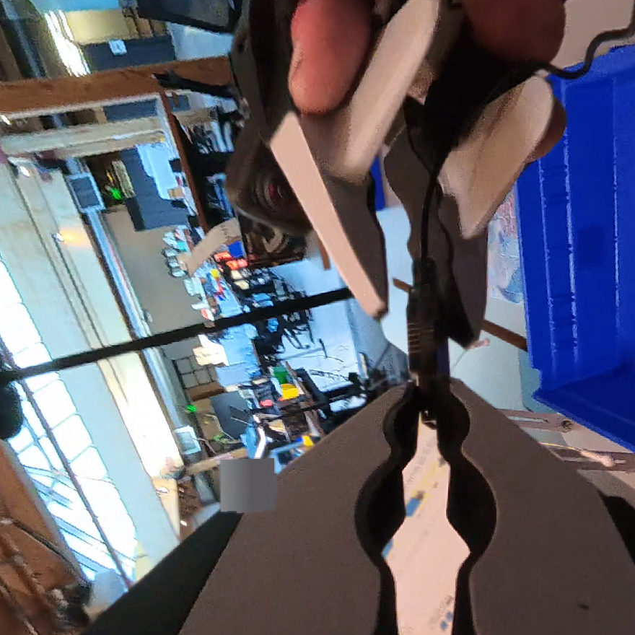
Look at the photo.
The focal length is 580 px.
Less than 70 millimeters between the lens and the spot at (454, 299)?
no
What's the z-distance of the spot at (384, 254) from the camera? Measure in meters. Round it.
0.16 meters
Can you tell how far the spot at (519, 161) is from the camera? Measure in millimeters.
169 millimeters
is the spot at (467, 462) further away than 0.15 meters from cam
no
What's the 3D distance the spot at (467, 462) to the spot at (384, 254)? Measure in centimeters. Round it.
8 centimeters
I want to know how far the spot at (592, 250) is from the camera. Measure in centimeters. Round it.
55 centimeters
